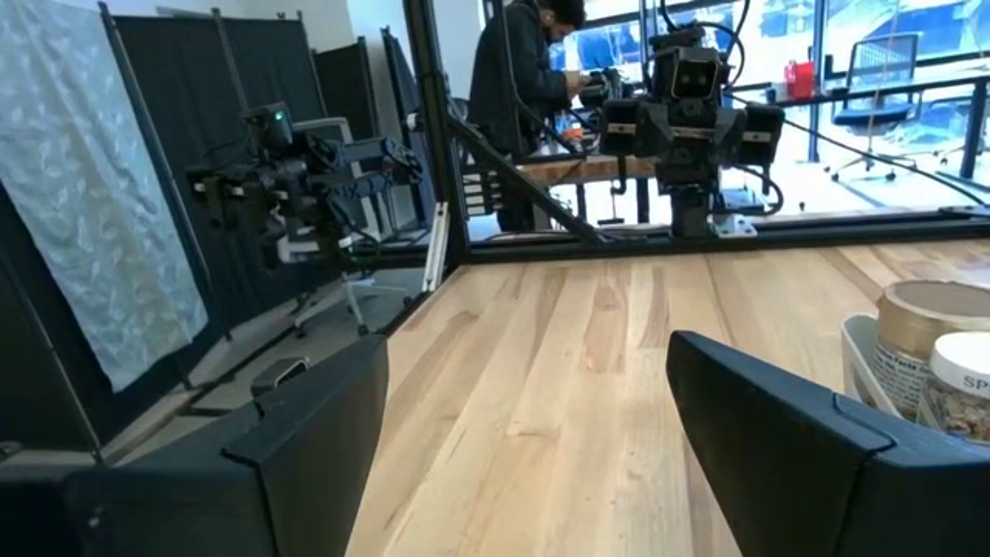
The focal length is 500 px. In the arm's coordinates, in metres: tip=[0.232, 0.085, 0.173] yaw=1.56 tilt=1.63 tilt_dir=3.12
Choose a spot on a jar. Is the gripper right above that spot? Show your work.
Jar: pixel (953, 407)
Going straight down, the gripper lands: below the image
Offset right in the image ≈ 0.176 m
Offset up in the image ≈ 0.094 m
Image right, in the arm's axes = (cos(yaw), sin(yaw)) = (cos(1.56), sin(1.56)) = (0.011, 1.000)
Image up, in the arm's axes = (-sin(yaw), cos(yaw)) = (-1.000, 0.011)
Move = offset right * image right + offset up * image up = 0.176 * (0.011, 1.000) + 0.094 * (-1.000, 0.011) = (-0.092, 0.177) m
Goal = tip + move = (0.232, 0.085) + (-0.092, 0.177) = (0.140, 0.262) m
Distance to move = sqrt((-0.092)^2 + 0.177^2) = 0.199 m
Lined up (within 0.02 m)? 0.199 >= 0.02, so no
